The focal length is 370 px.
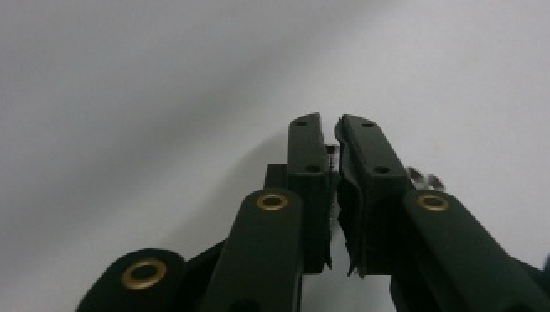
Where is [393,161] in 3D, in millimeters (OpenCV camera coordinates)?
(27, 1, 81)

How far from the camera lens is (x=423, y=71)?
13.4 centimetres

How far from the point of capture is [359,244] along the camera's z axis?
8.1cm

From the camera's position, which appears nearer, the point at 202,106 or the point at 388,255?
the point at 388,255

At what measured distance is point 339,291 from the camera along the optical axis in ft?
0.33

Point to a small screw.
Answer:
(332, 155)

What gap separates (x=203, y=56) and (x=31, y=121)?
0.05 m

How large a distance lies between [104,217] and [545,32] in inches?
7.30

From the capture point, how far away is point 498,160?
122 mm

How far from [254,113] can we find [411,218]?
6.7 centimetres

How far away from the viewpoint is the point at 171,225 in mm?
103

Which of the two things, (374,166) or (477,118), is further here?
(477,118)

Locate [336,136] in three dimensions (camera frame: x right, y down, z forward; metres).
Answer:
(0.018, -0.006, 0.104)

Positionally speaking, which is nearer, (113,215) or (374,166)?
(374,166)

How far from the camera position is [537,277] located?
0.191 ft

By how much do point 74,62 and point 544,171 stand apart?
0.16 meters

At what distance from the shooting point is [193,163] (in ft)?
0.36

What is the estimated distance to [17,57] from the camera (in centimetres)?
11.8
